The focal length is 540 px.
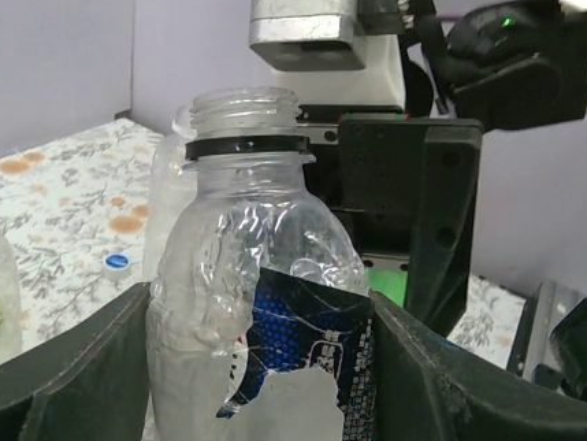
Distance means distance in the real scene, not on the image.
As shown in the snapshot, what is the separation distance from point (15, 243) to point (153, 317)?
55.2 centimetres

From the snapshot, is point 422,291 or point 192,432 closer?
point 192,432

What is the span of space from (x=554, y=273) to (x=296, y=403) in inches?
29.27

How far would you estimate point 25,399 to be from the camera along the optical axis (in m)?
0.071

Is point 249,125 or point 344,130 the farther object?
point 344,130

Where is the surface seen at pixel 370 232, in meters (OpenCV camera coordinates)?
(0.040, 0.006, 0.288)

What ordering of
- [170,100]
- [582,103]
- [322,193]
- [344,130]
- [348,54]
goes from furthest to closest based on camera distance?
[170,100], [582,103], [322,193], [344,130], [348,54]

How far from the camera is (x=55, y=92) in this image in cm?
80.9

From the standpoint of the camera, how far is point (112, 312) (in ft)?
0.389

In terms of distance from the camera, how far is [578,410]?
7.1cm

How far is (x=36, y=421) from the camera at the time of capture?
72mm

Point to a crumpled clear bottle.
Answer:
(264,356)

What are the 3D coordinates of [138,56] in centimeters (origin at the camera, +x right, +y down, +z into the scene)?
(-26.8, -28.3, 92.4)

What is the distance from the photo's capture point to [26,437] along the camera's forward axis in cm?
6.9

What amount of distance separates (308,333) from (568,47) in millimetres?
252

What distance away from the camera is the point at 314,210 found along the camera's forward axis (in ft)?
0.398

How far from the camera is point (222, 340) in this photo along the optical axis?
105 mm
